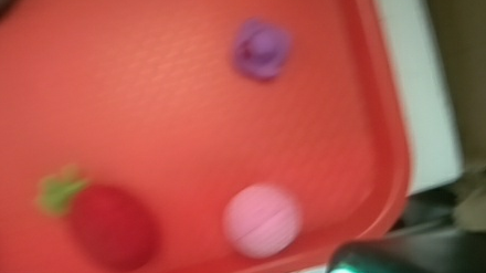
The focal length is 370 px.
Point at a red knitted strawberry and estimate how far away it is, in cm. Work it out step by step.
Pixel: (113, 224)
Edges: (59, 174), (148, 259)
Apparent size = sqrt((148 - 59)^2 + (259 - 174)^2) = 123 px
Actual size ≈ 7.1 cm
Distance = focal length * actual size / apparent size = 370 * 7.1 / 123 = 21.4 cm
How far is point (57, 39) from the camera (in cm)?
22.9
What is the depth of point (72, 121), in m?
0.231
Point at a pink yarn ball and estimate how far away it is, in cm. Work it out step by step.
Pixel: (262, 217)
Edges: (235, 247), (289, 193)
Apparent size = sqrt((289 - 235)^2 + (247 - 193)^2) = 76 px
Actual size ≈ 4.3 cm
Distance = focal length * actual size / apparent size = 370 * 4.3 / 76 = 20.9 cm
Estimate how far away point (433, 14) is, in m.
0.236
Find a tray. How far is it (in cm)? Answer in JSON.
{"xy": [105, 75], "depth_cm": 23.0}
